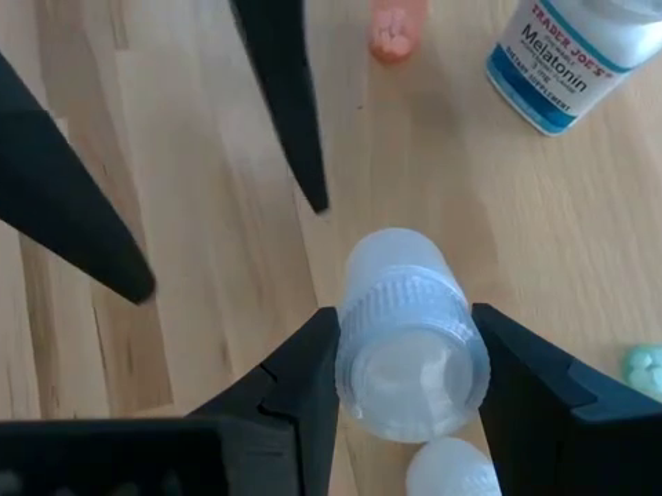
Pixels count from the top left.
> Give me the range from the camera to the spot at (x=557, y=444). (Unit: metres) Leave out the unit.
0.06
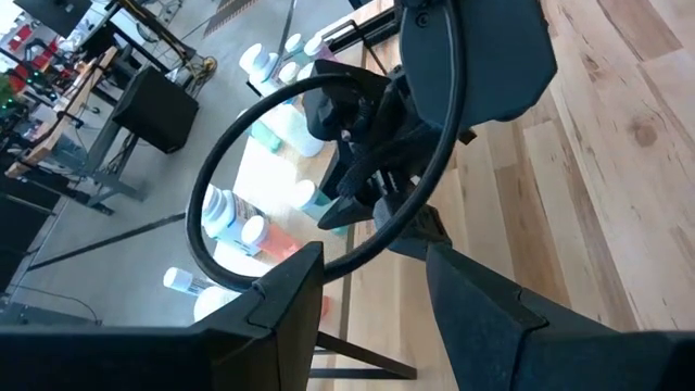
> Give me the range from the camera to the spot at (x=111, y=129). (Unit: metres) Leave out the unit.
3.05
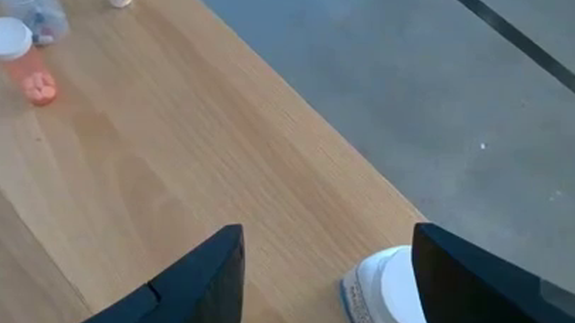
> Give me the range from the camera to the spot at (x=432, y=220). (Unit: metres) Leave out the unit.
1.40
